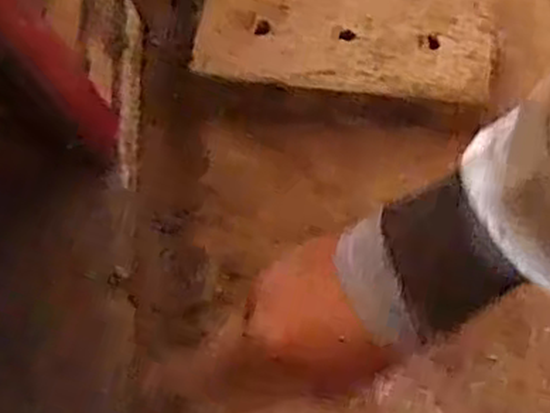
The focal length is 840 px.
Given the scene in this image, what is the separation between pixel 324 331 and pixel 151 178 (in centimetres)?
28.1

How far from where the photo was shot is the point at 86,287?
2.071 feet

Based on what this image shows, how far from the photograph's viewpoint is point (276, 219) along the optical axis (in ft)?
2.173

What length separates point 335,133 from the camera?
681 mm

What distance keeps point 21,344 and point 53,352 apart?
2.3 cm

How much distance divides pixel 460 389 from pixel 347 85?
0.242m

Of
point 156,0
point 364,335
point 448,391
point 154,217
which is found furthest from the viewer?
point 156,0

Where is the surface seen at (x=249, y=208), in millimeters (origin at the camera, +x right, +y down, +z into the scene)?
(-19, 2, 664)

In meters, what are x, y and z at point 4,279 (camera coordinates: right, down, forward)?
(-0.193, 0.053, 0.639)

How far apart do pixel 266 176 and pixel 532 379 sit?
25.8cm

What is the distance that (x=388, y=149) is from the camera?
0.673m

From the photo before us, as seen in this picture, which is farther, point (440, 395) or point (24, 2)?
point (440, 395)

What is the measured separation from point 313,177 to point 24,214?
21.5 centimetres

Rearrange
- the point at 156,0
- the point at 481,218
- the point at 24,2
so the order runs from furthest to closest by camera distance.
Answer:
1. the point at 156,0
2. the point at 24,2
3. the point at 481,218

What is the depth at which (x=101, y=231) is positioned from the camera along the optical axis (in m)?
0.635

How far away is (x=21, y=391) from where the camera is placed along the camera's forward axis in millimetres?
620

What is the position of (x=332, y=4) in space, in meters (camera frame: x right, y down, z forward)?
(0.047, -0.161, 0.666)

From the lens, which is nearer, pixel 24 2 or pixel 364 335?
pixel 364 335

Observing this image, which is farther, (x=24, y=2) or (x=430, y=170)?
(x=430, y=170)

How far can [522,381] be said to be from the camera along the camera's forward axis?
56.9cm

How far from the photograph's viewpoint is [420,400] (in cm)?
58.1

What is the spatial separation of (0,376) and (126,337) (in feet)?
0.296

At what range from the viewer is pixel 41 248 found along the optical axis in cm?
63.9
